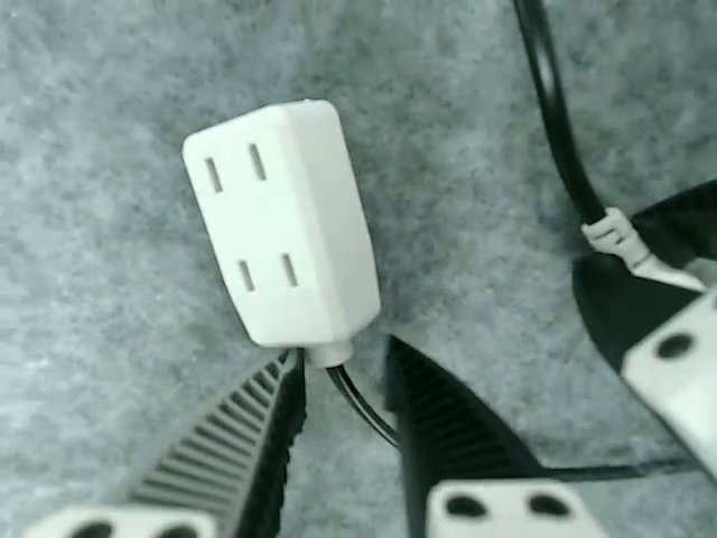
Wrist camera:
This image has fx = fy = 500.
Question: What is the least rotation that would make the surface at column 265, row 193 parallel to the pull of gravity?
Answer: About 58°

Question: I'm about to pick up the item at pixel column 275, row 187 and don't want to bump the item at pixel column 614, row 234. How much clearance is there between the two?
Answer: About 53 mm

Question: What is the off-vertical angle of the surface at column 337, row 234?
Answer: About 48°

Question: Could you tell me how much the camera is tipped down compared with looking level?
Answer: About 77°

